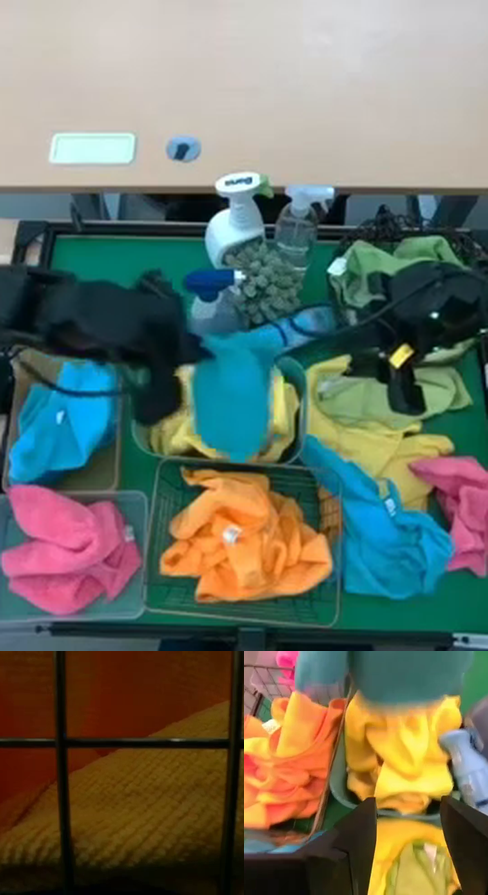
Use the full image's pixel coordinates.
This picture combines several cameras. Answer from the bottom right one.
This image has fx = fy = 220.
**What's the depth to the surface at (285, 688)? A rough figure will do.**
About 0.47 metres.

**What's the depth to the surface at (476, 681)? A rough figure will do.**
About 0.50 metres.

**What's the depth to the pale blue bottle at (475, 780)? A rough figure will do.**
About 0.31 metres.

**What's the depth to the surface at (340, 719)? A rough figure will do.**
About 0.36 metres.

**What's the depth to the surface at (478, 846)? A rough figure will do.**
About 0.07 metres.

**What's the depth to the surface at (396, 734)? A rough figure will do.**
About 0.32 metres.

